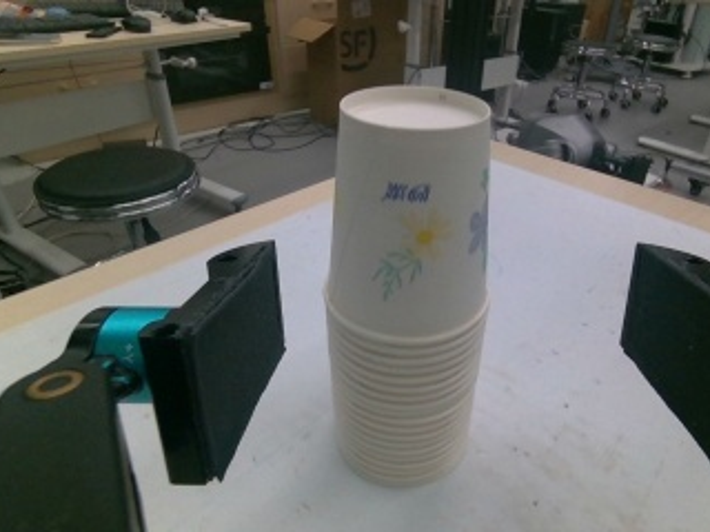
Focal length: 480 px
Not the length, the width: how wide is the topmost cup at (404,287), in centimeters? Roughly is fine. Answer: 5 cm
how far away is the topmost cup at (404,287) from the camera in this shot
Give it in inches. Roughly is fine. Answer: 7 in
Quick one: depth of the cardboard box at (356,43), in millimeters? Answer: 2416 mm
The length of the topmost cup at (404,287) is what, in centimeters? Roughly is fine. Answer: 9 cm
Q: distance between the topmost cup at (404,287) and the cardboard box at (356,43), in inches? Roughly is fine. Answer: 99 in
